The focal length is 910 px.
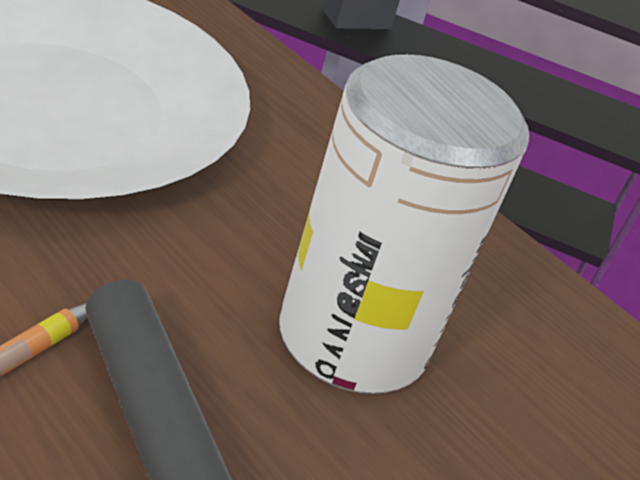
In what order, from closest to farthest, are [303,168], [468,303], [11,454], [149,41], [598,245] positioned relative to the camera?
[11,454] → [468,303] → [303,168] → [149,41] → [598,245]

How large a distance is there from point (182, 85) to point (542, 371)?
0.793ft

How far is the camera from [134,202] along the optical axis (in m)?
0.42

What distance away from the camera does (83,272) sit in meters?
0.38

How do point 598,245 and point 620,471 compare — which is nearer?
point 620,471

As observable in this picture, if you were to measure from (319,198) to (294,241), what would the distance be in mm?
99

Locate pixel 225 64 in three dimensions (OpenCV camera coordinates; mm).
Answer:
(-52, -96, 496)

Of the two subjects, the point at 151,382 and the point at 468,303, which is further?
the point at 468,303

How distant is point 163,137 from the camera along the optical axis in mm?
458

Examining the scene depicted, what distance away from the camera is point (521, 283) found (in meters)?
0.45

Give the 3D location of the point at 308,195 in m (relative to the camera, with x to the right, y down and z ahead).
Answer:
(-0.006, -0.023, 0.459)

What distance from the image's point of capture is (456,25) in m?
2.41

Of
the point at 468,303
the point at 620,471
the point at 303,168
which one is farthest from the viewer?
the point at 303,168

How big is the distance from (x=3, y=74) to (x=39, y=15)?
0.185 ft

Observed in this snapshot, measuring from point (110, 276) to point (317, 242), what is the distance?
10.1cm

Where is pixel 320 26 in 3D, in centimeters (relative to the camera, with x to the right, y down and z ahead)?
(0.1, -32.8, 139.2)

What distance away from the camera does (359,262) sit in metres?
0.32

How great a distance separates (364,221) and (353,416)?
88 millimetres

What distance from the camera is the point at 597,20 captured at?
1.21m

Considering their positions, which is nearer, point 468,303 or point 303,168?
point 468,303

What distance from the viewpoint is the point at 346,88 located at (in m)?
0.31

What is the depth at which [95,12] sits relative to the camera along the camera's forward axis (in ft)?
1.70
